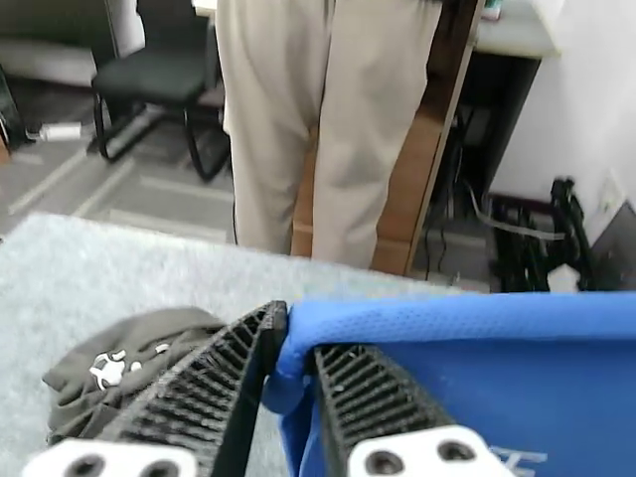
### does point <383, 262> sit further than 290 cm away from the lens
No

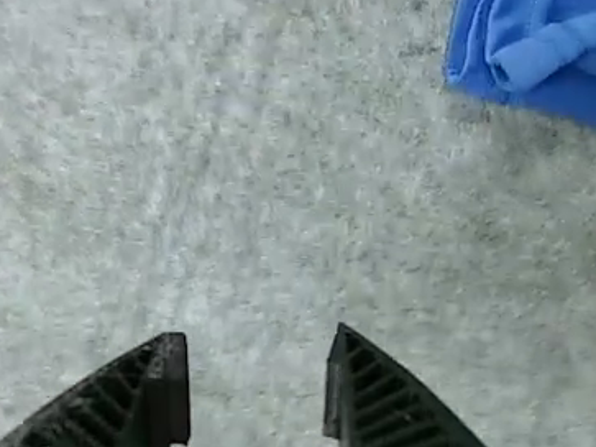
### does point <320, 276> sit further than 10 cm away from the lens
Yes

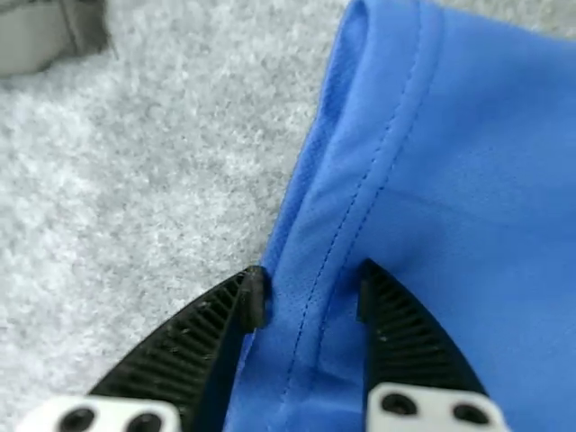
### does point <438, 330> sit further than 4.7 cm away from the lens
Yes

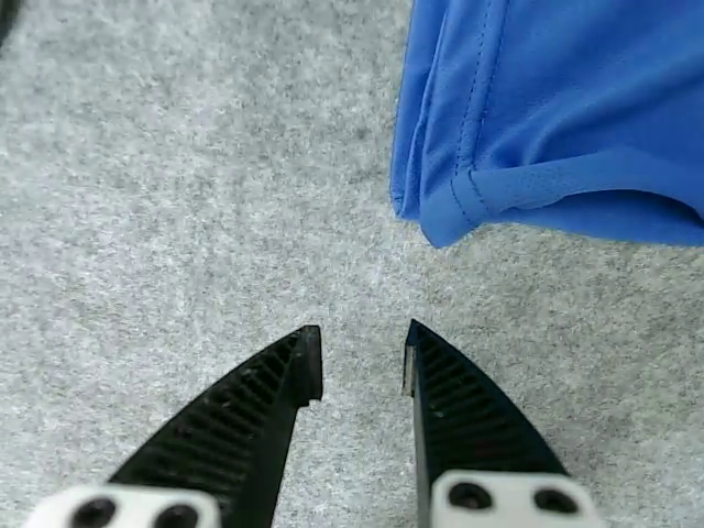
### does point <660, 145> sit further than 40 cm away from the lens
No

